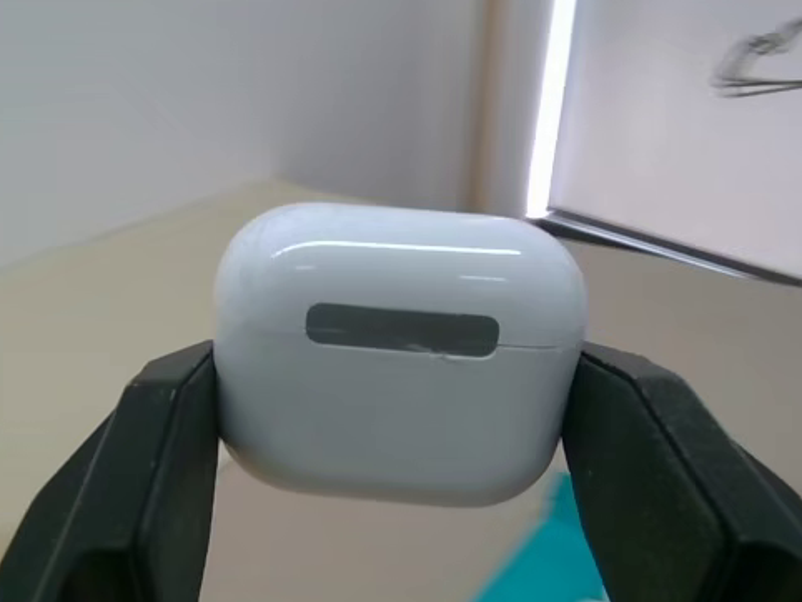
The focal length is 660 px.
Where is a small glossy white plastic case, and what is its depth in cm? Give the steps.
Position in the image: (398, 346)
Edge pixels: (215, 340), (575, 368)
Apparent size = √((575 − 215)² + (368 − 340)²) = 361 px
Actual size ≈ 4.7 cm
Depth = focal length × actual size ÷ apparent size = 660 × 4.7 ÷ 361 = 8.6 cm
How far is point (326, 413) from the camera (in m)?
0.088
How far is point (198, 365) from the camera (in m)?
0.089
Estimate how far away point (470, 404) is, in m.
0.086
